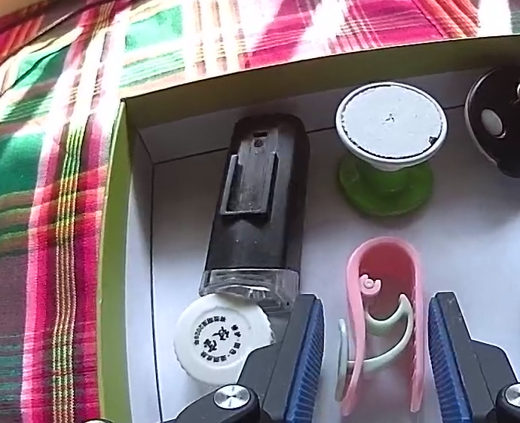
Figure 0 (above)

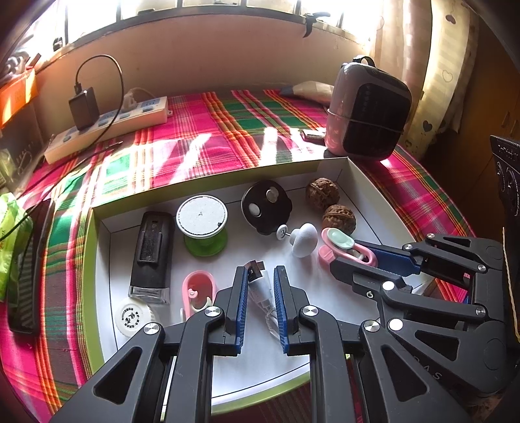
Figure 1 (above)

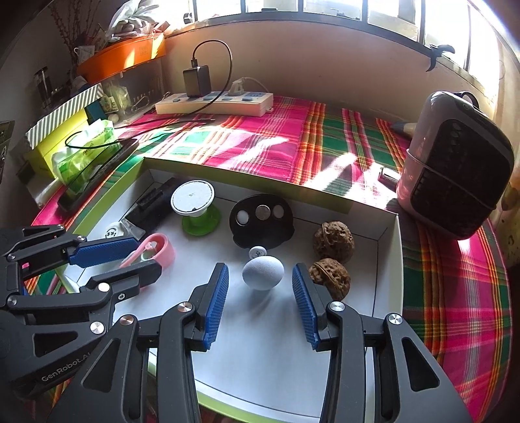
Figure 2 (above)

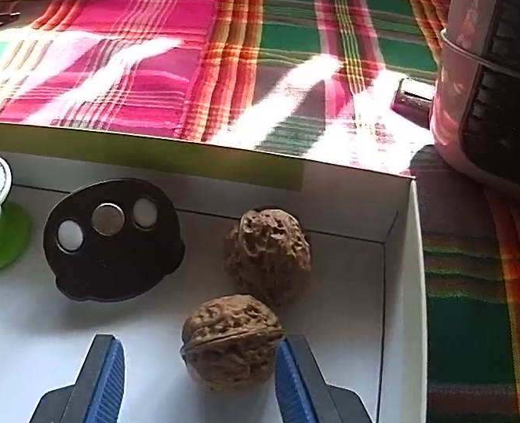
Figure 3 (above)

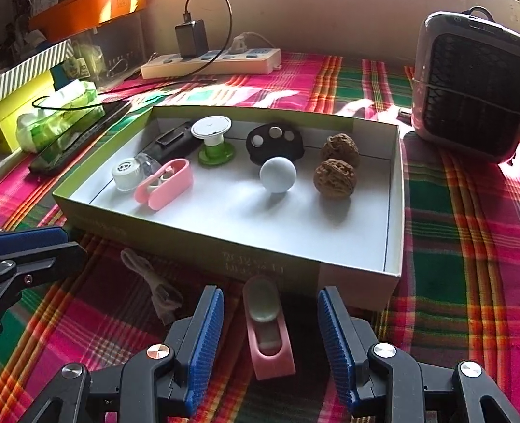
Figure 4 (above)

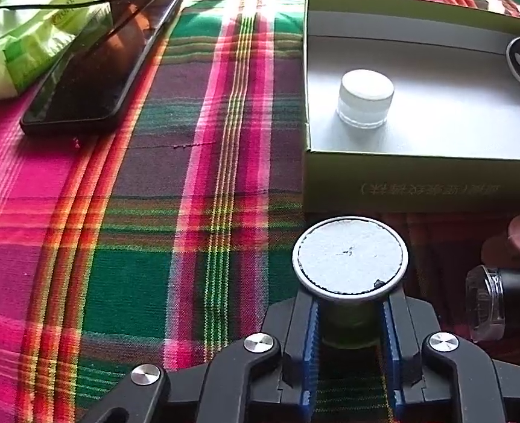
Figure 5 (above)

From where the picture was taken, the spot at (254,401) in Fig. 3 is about 13.7 centimeters away.
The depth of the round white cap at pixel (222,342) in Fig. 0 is 11.7 centimeters.
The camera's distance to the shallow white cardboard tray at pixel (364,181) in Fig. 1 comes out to 17.2 centimeters.
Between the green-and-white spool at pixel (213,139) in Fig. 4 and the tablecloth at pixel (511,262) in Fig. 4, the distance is 24.8 centimeters.
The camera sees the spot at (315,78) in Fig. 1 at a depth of 43.6 centimeters.
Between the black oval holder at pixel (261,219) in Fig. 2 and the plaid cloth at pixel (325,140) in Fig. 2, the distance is 18.9 centimeters.
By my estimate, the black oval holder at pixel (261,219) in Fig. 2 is 13.6 centimeters from the camera.
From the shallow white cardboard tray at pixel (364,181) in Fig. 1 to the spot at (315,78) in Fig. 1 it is 44.5 centimeters.
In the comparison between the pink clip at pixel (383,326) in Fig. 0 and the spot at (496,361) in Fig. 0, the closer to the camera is the spot at (496,361) in Fig. 0.
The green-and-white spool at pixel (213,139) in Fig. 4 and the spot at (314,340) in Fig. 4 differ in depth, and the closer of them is the spot at (314,340) in Fig. 4.
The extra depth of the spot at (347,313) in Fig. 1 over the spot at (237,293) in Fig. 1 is 3.5 centimeters.
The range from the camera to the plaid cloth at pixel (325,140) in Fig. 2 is 25.7 centimeters.
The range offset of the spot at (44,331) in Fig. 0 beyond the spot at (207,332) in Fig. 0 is 3.3 centimeters.
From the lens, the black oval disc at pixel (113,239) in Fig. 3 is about 15.0 centimeters away.
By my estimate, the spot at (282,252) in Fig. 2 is 14.5 centimeters from the camera.
